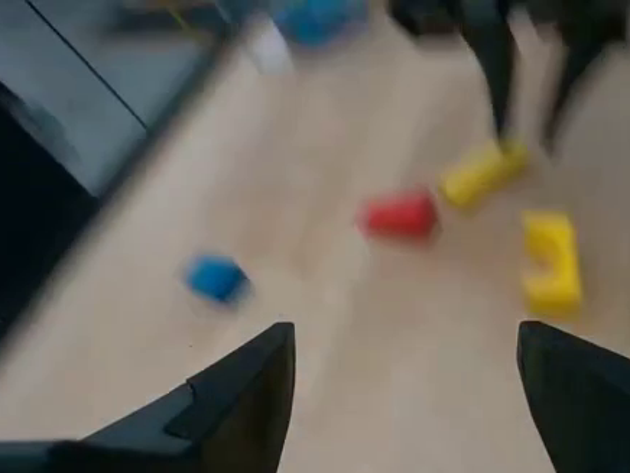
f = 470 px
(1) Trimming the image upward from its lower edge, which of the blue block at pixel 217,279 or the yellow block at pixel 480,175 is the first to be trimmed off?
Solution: the blue block
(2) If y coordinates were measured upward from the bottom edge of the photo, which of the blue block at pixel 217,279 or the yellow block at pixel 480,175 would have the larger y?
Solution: the yellow block
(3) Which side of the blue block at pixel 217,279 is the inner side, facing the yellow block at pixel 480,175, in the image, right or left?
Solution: right
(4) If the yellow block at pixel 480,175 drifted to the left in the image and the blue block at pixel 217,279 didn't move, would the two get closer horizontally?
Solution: yes
